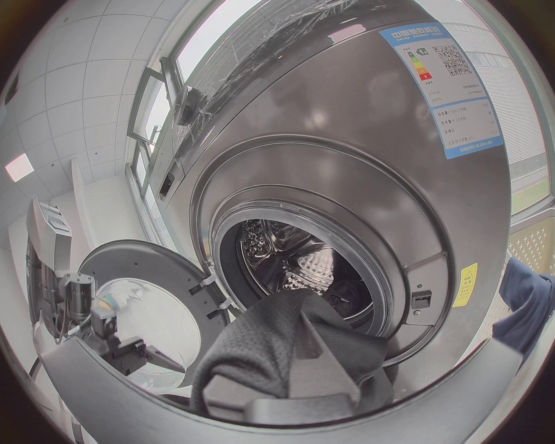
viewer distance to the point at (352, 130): 9.3 centimeters.
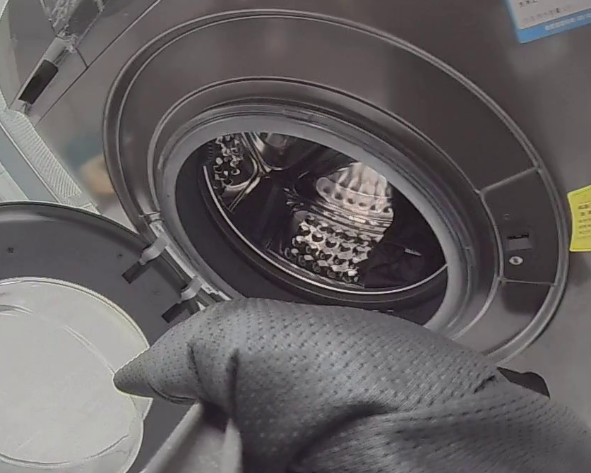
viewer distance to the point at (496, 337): 32.7 centimeters.
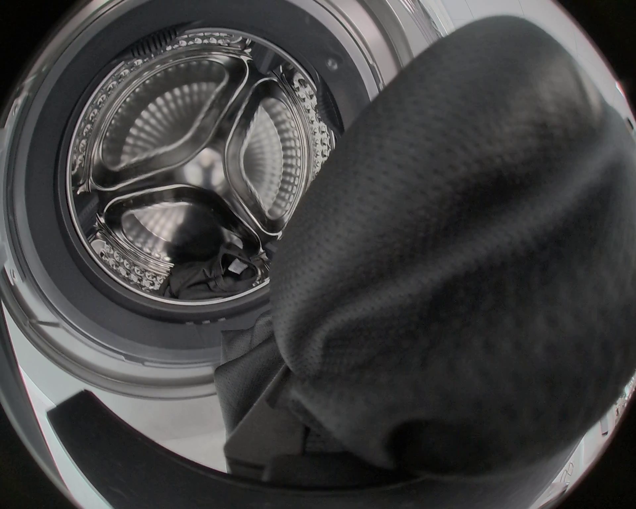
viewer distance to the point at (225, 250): 22.8 centimeters.
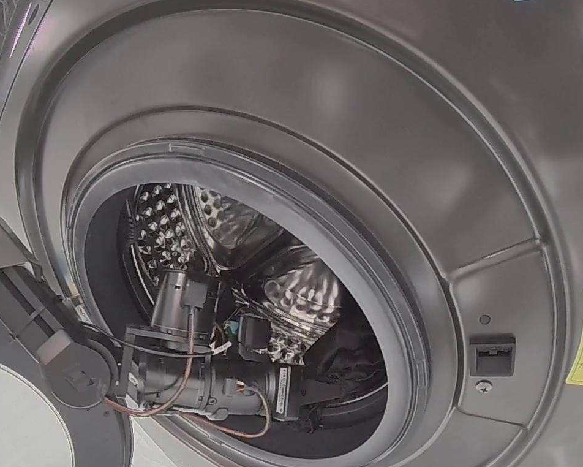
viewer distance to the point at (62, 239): 25.2 centimeters.
